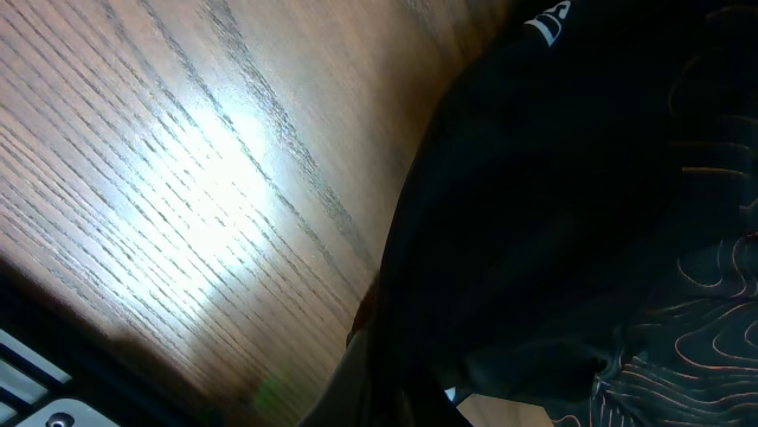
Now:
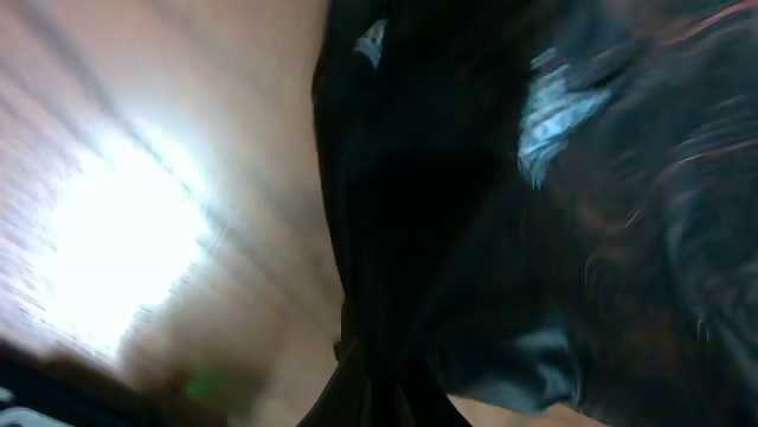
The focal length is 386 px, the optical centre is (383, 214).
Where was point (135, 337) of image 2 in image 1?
[212, 331]
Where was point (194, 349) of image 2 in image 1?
[275, 357]
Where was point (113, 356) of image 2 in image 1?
[184, 347]
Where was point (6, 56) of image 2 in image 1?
out of view
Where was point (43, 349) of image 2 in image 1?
[111, 324]
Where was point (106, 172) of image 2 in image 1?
[215, 125]
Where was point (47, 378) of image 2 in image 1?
[111, 357]
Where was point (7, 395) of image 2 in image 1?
[63, 375]
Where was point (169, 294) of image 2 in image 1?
[260, 289]
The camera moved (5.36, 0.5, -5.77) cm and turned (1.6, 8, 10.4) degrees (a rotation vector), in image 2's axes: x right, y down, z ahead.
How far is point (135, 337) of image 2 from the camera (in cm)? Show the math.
Same point in image 1: (212, 331)
Lens distortion: small
Corrected for the turn = (212, 331) rotated by (-1.6, -8, -10.4) degrees = (169, 388)
Shift in y = 388 - 337 = 51 px
Pixels from centre = 388 - 214 = 174 px
Depth = (focal length · move down - pixels from centre · move ahead) / shift = (386 · 0.5 - 174 · (-5.77)) / 51 = (193 - (-1003.98)) / 51 = 1196.98 / 51 = 23.5 cm
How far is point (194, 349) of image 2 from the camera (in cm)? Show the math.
Same point in image 1: (275, 357)
Lens distortion: small
Corrected for the turn = (275, 357) rotated by (-1.6, -8, -10.4) degrees = (244, 400)
Shift in y = 400 - 349 = 51 px
Pixels from centre = 400 - 214 = 186 px
Depth = (focal length · move down - pixels from centre · move ahead) / shift = (386 · 0.5 - 186 · (-5.77)) / 51 = (193 - (-1073.22)) / 51 = 1266.22 / 51 = 24.8 cm
